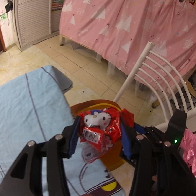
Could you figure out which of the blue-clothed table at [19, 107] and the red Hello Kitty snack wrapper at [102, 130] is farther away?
The blue-clothed table
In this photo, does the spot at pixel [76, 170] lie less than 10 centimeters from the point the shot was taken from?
No
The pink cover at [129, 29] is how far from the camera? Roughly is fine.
84 centimeters
